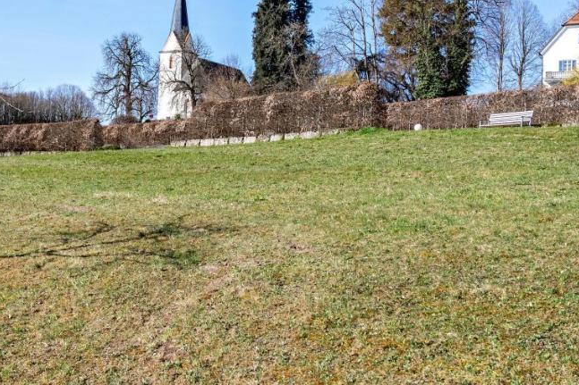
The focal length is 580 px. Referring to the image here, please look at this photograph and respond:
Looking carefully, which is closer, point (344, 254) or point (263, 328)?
point (263, 328)

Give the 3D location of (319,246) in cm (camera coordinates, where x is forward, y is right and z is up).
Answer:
(768, 38, -69)

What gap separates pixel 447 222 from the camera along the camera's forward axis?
8.20 meters

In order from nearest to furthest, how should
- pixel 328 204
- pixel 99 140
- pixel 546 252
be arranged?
pixel 546 252, pixel 328 204, pixel 99 140

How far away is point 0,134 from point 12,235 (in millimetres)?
24262

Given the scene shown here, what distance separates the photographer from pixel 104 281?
23.5 ft

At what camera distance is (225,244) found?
824 centimetres

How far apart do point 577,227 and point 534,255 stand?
1244 millimetres

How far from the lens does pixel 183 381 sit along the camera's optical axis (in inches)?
187

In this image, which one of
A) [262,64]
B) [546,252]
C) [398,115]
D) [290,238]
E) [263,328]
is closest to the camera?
[263,328]

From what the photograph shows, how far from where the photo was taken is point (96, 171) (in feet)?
56.4

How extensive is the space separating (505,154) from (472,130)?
4.37m

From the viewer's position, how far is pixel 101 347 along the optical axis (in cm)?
549

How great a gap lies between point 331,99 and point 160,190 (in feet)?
32.5

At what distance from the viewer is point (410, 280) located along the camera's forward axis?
6243mm

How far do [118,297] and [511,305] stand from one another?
4144 millimetres

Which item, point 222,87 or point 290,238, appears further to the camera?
point 222,87

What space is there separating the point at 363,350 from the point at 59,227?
6.99m

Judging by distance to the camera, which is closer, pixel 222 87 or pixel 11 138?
pixel 11 138

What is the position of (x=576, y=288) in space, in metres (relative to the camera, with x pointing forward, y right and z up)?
(5.62, 2.64, -0.88)

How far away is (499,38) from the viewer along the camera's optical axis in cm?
5131

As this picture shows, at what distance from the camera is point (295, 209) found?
9885 mm

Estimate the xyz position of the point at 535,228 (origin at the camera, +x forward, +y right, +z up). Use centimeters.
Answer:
(760, 308, -44)
